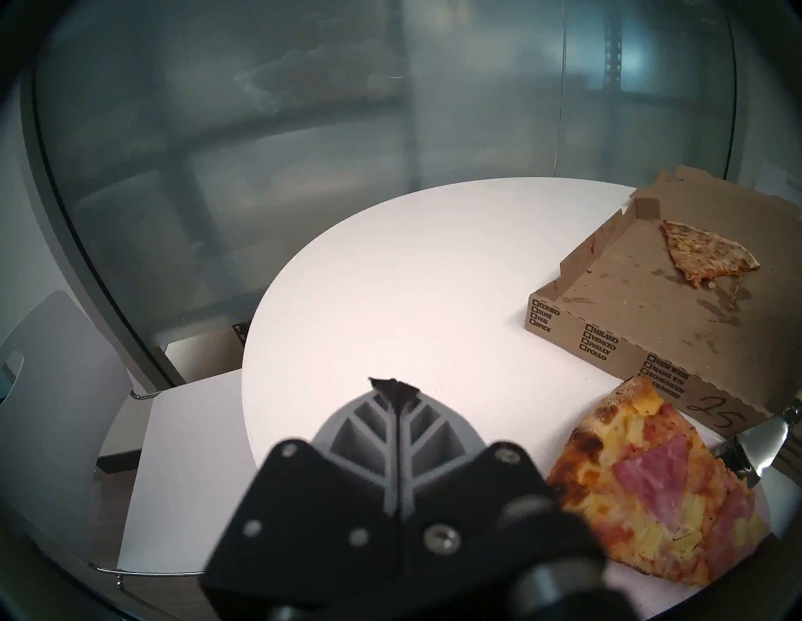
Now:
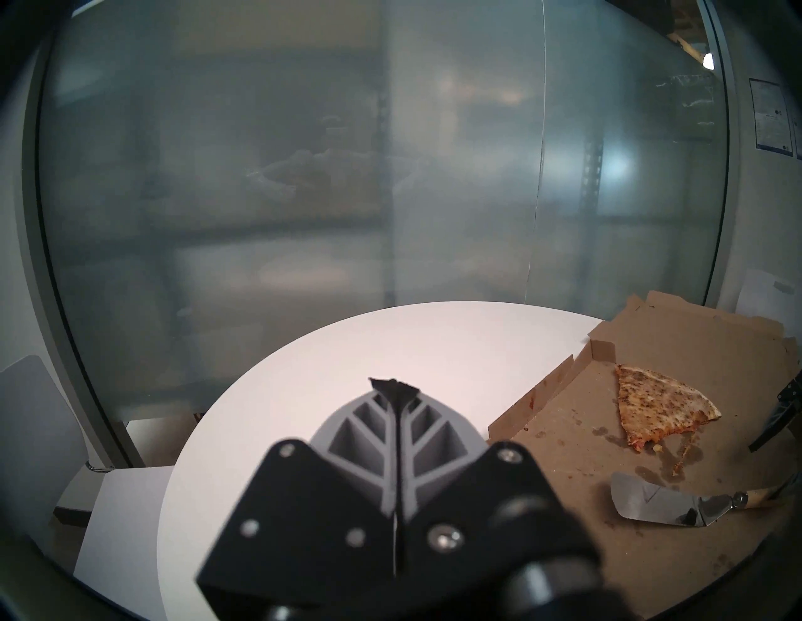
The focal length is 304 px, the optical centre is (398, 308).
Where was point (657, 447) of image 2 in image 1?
[712, 284]
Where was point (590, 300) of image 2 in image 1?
[616, 179]
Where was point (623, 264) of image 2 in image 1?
[648, 143]
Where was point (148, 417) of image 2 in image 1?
[186, 337]
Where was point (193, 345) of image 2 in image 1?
[222, 256]
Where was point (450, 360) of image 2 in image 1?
[498, 225]
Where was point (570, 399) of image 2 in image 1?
[625, 248]
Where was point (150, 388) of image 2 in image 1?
[185, 308]
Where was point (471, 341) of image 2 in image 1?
[514, 209]
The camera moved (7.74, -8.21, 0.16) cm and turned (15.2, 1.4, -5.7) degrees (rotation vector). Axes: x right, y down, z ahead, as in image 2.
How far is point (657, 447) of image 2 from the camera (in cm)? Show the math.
In image 1: (712, 284)
Lens distortion: too large to triangulate
Depth by eye ≈ 33.8 cm
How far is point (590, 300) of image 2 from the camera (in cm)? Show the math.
In image 1: (616, 179)
Lens distortion: too large to triangulate
Depth by eye ≈ 112.6 cm
